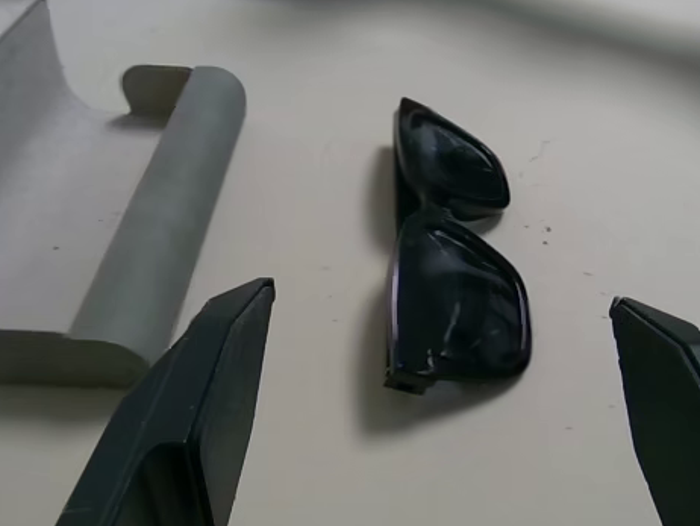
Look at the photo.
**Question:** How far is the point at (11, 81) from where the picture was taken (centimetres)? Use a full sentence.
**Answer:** The distance between the lens and the point at (11, 81) is 28.3 cm.

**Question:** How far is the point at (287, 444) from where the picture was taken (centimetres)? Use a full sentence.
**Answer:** The distance between the lens and the point at (287, 444) is 20.5 cm.

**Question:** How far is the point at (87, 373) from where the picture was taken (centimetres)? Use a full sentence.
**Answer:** The distance between the lens and the point at (87, 373) is 21.4 cm.

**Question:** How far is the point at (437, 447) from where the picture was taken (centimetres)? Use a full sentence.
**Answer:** The distance between the lens and the point at (437, 447) is 20.3 cm.

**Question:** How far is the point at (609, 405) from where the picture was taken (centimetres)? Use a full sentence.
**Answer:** The distance between the lens and the point at (609, 405) is 21.3 cm.

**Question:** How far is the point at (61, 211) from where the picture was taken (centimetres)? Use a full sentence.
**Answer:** The distance between the lens and the point at (61, 211) is 28.5 cm.

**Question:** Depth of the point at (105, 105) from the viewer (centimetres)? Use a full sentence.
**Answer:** In this image, the depth of the point at (105, 105) is roughly 34.4 cm.

